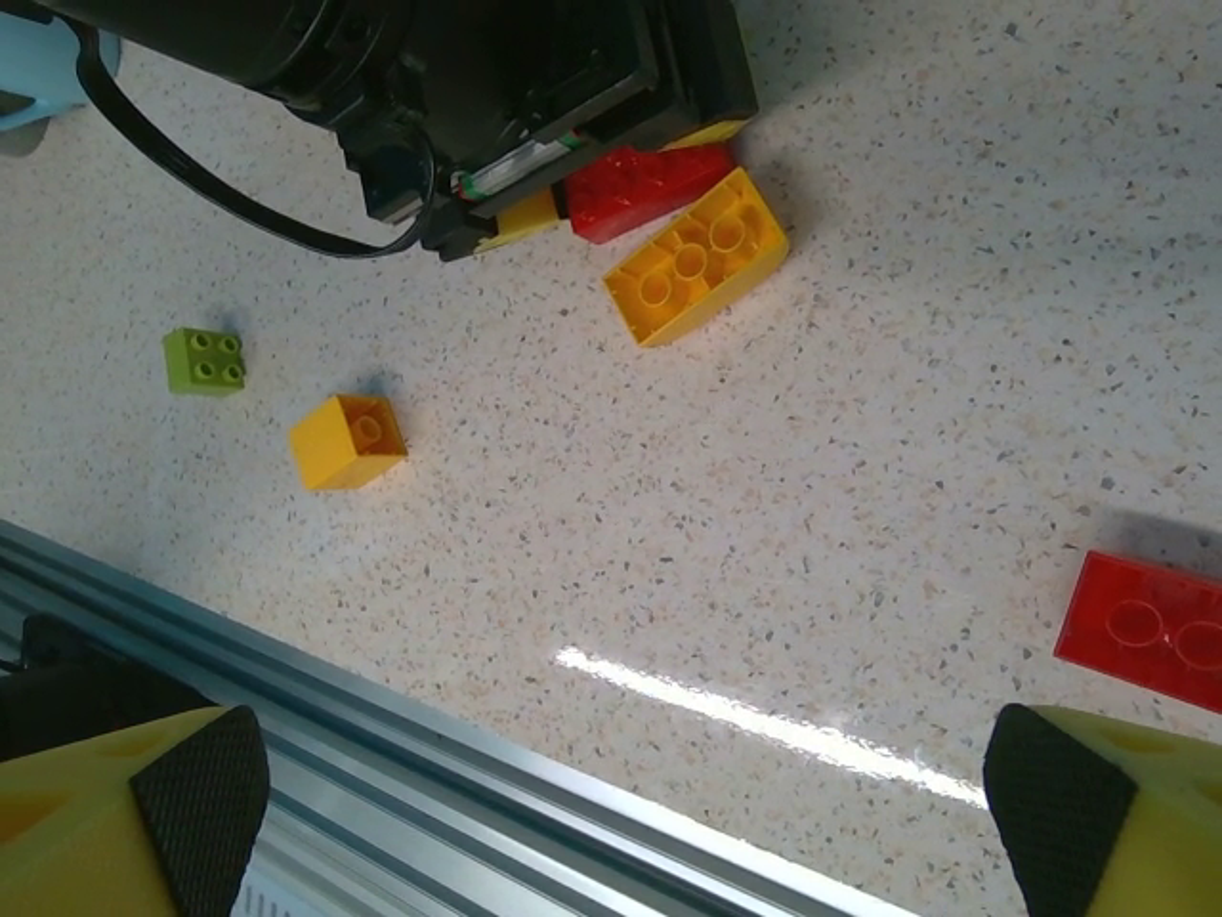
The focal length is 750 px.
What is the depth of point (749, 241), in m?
0.26
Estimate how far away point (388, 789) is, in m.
0.37
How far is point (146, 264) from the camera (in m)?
0.46
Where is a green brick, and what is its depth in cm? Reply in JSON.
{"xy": [201, 358], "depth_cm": 39.7}
